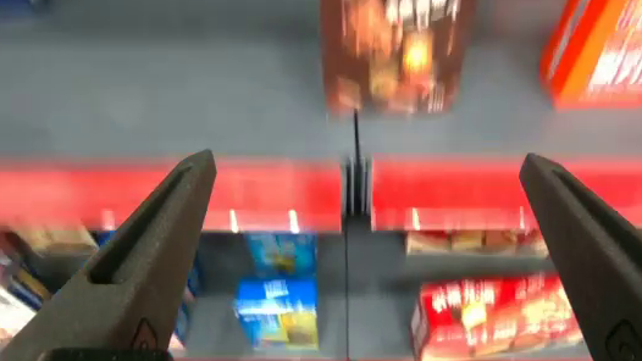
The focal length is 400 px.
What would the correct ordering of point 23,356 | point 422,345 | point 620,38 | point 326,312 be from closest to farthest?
point 23,356
point 620,38
point 422,345
point 326,312

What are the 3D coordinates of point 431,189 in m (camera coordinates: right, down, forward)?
(0.069, 0.006, 0.246)

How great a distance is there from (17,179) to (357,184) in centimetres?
21.8

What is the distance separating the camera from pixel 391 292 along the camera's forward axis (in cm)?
61.4

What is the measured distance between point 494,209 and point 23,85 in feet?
1.179

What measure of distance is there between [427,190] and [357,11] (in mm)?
114

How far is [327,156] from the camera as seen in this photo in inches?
10.01

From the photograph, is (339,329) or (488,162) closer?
(488,162)

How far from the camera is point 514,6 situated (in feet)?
1.186

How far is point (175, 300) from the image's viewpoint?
96 millimetres

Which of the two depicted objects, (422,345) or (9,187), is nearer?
(9,187)

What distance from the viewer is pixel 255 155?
259mm

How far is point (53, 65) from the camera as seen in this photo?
336 mm

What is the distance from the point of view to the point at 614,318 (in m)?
0.079

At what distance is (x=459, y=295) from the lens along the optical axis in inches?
19.28

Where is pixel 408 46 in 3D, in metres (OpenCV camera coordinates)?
(0.052, -0.080, 0.236)

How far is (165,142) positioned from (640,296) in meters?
0.264

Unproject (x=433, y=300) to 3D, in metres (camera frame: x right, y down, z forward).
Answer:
(0.140, 0.149, 0.490)

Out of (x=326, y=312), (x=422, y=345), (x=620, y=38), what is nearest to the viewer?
(x=620, y=38)

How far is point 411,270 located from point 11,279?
21.00 inches

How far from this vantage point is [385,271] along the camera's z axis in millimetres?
635

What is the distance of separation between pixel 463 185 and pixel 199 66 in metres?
0.225
